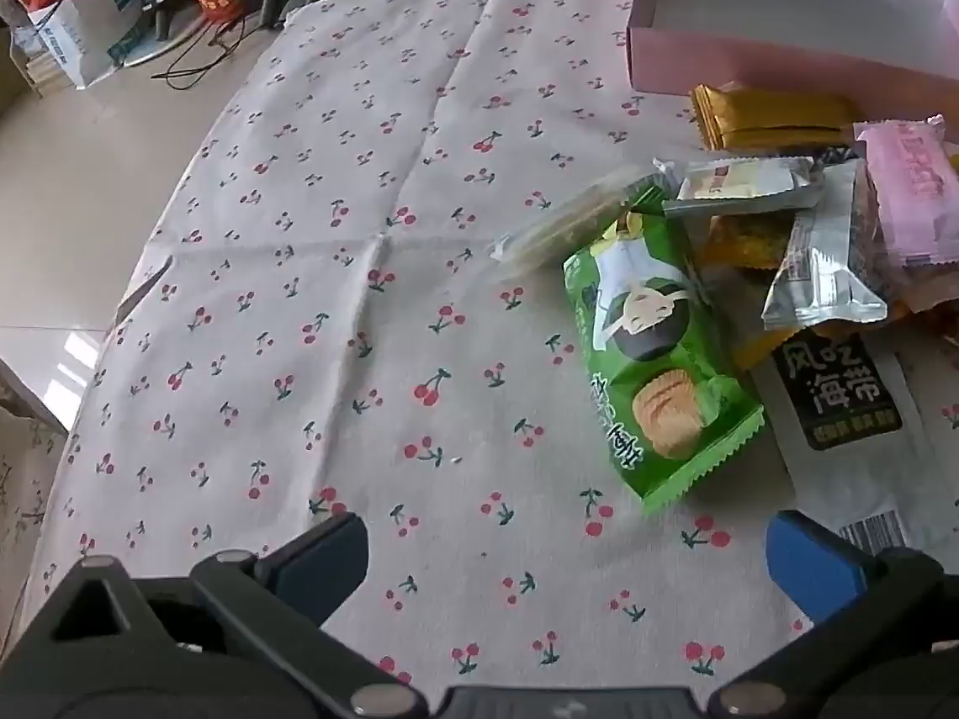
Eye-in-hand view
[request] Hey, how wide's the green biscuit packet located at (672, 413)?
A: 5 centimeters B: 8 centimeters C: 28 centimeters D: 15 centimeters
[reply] A
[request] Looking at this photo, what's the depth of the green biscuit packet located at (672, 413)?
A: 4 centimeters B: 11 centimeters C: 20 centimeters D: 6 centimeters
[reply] C
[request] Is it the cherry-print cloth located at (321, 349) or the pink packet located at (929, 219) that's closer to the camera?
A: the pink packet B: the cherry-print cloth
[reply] A
